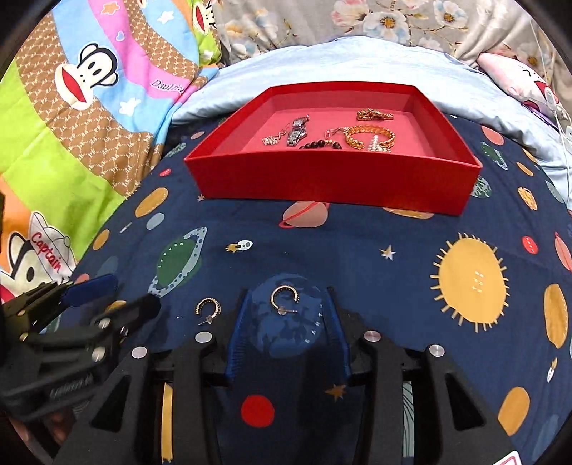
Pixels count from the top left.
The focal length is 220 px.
Operator: Would you say the pale blue quilt @ <356, 63> or the red tray @ <333, 178> is farther from the camera?
Robot: the pale blue quilt
Operator: Would you say the silver watch @ <298, 131> or the spot at <256, 397> is farther from the camera?
Robot: the silver watch @ <298, 131>
Operator: Would you say the gold watch @ <373, 114> or the spot at <430, 172> is farther from the camera?
Robot: the gold watch @ <373, 114>
Operator: Would you say the spot at <169, 262> or the spot at <351, 115> is farther from the camera?
Robot: the spot at <351, 115>
Operator: Would you say the spot at <364, 203> or the spot at <433, 336> is farther from the camera?
Robot: the spot at <364, 203>
Operator: Can you tell how far the spot at <244, 166> is from the camera (centimetres)?
Robot: 16.5 cm
Operator: Please compute the straight-line distance between the gold watch @ <373, 114> and the red tray @ <333, 178>. [centimetres]
Robot: 18.9 cm
